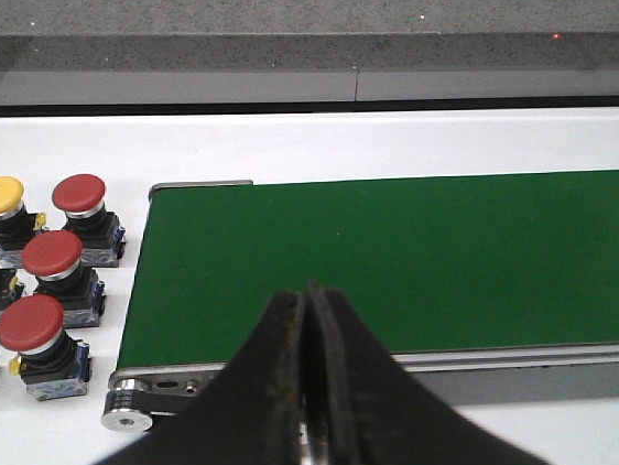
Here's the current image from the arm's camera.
* **direct distance pixel x=547, y=93–pixel x=238, y=128 (mm):** 343
* **measured depth of pixel x=238, y=128 (mm):** 575
* **pixel x=547, y=93 depth estimate (mm):** 597
* **camera range gap pixel x=207, y=223 over pixel x=47, y=344 (mm):** 64
* **camera depth of pixel x=22, y=177 (mm):** 519
